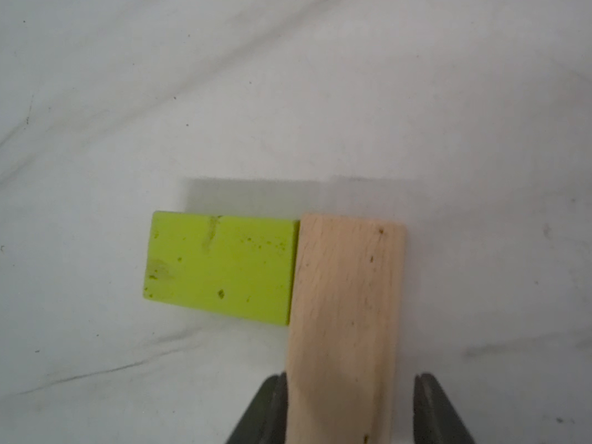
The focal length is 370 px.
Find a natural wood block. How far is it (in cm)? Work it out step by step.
Location: (350, 250)
Edges: (287, 363), (394, 371)
Size in pixels = √((394 - 287)² + (371 - 363)²) = 107 px
Real size ≈ 2.8 cm
Distance = focal length · real size / size in pixels = 370 · 2.8 / 107 = 9.7 cm
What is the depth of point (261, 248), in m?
0.11
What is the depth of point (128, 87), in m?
0.16
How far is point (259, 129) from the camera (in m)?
0.13
